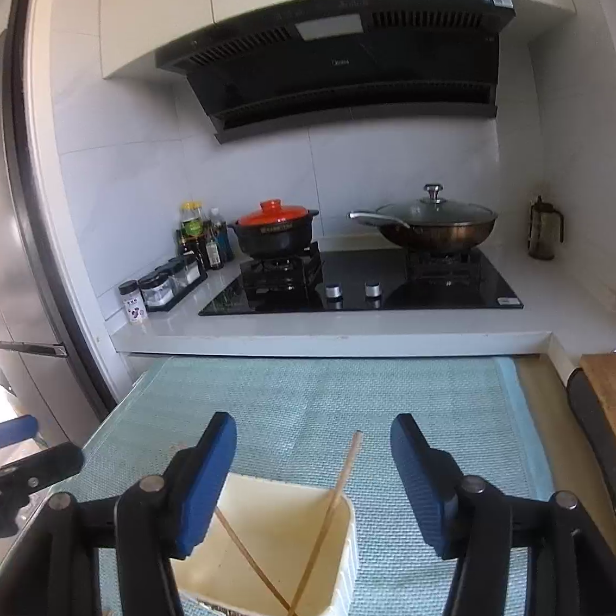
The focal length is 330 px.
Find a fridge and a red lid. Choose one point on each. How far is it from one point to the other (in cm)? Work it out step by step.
Fridge: pixel (41, 369), depth ≈ 89.6 cm
Red lid: pixel (270, 212), depth ≈ 81.6 cm
Difference in the image plane ≈ 96.7 cm
Depth difference = 89.6 - 81.6 = 8.0 cm
Total distance = √(difference in the image plane² + depth difference²) = √(96.7² + 8.0²) = 97.0 cm
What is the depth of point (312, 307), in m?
0.72
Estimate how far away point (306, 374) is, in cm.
61.5
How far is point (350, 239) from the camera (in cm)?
109.0
